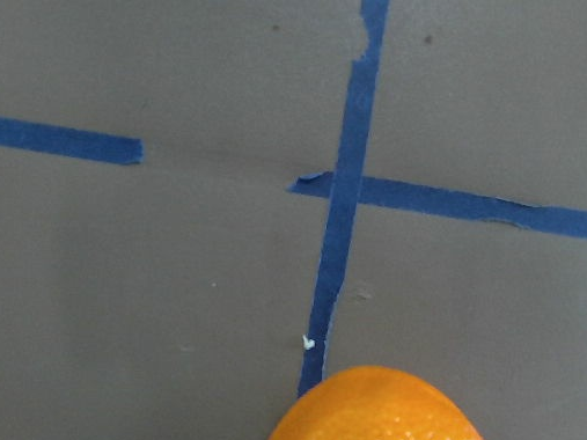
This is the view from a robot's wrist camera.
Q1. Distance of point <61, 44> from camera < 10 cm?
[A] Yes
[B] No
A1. B

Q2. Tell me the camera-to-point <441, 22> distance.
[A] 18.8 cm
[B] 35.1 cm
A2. A

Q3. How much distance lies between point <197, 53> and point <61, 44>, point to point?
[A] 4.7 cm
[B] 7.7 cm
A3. A

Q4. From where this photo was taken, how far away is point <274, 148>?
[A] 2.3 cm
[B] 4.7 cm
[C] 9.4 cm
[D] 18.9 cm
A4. D

